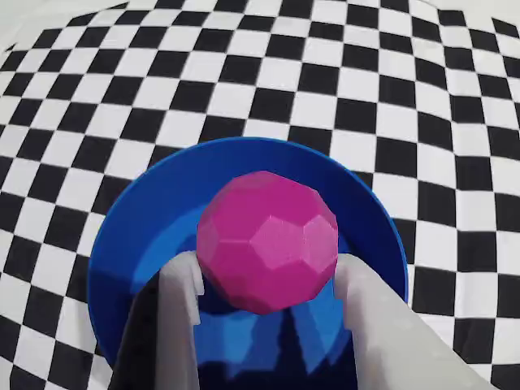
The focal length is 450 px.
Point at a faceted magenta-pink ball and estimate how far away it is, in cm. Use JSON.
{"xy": [268, 227], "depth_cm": 10.7}
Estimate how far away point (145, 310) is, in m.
0.088
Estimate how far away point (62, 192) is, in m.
0.184
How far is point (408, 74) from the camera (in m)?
0.222
